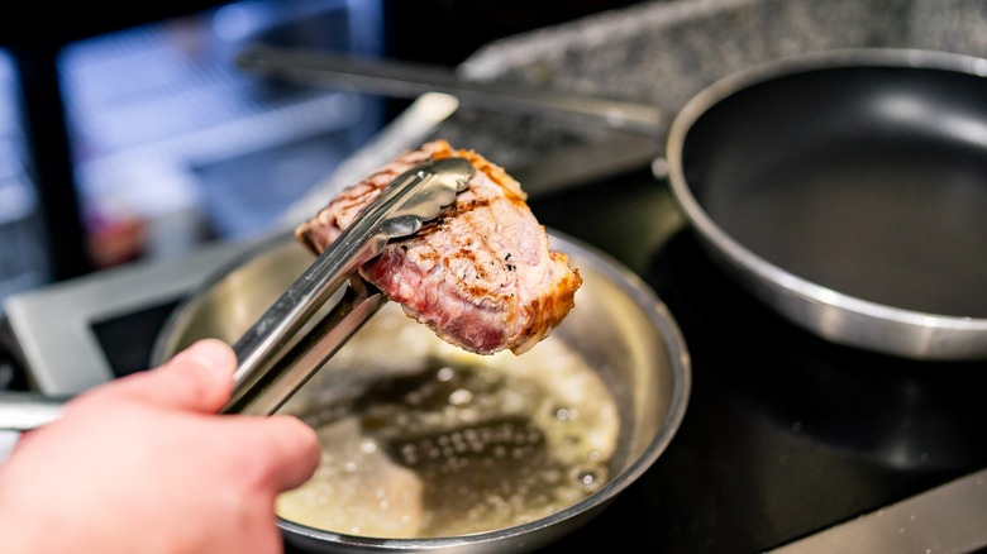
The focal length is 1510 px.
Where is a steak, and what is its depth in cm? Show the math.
Pixel: (462, 258)
Edge pixels: (338, 195), (568, 311)
Apparent size = √((568 - 338)² + (311 - 195)²) = 258 px
Actual size ≈ 9.4 cm
Depth = focal length · actual size / apparent size = 1510 · 9.4 / 258 = 55.0 cm
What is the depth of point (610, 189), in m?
0.782
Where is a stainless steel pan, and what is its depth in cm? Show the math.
Pixel: (585, 334)
Edge pixels: (160, 338), (687, 399)
Apparent size = √((687 - 160)² + (399 - 338)²) = 531 px
Actual size ≈ 23.0 cm
Depth = focal length · actual size / apparent size = 1510 · 23.0 / 531 = 65.4 cm
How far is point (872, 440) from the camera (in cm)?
63.4
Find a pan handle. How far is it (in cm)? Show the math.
Pixel: (438, 82)
Edge pixels: (241, 56), (658, 120)
Apparent size = √((658 - 241)² + (120 - 56)²) = 422 px
Actual size ≈ 20.4 cm
Depth = focal length · actual size / apparent size = 1510 · 20.4 / 422 = 73.0 cm
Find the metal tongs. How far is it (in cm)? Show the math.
Pixel: (323, 280)
Edge pixels: (229, 411), (449, 158)
Apparent size = √((449 - 229)² + (411 - 158)²) = 335 px
Actual size ≈ 12.0 cm
Depth = focal length · actual size / apparent size = 1510 · 12.0 / 335 = 54.1 cm
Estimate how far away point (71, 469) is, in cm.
45.1
